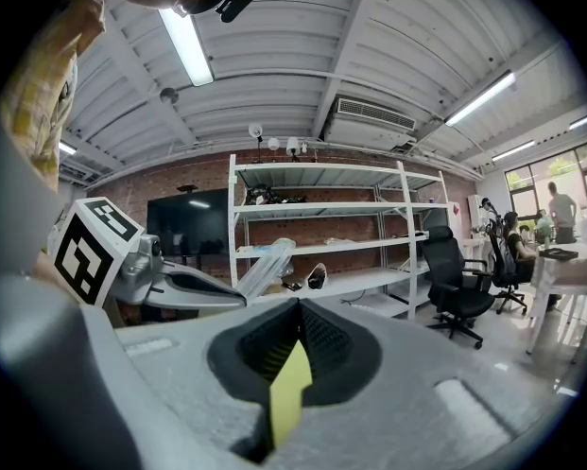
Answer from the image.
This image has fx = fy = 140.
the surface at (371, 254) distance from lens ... 206.6 cm.
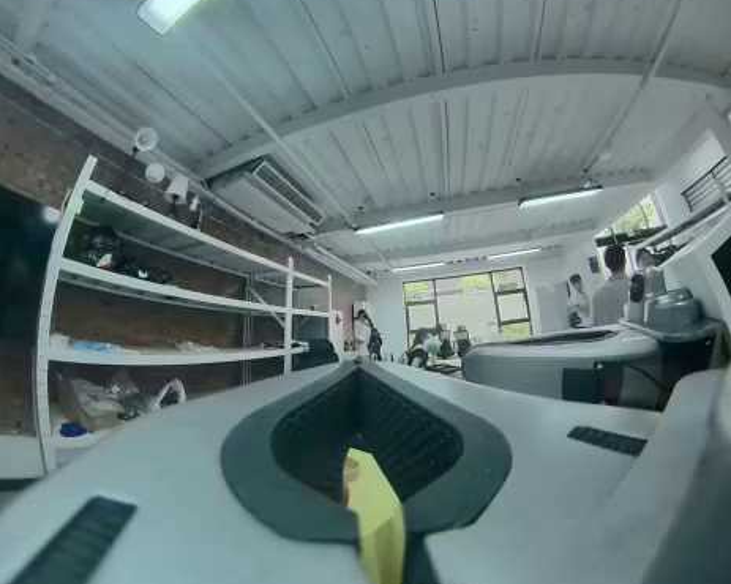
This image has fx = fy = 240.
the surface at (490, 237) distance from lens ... 453.5 cm.
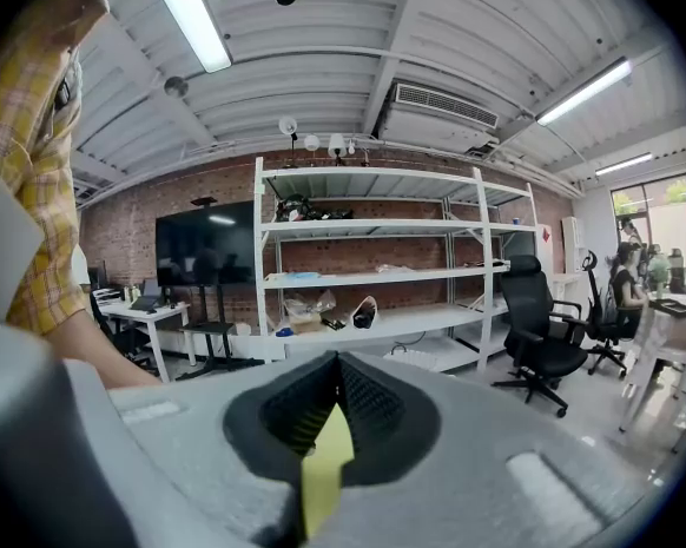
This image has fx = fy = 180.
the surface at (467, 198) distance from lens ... 189.6 cm.
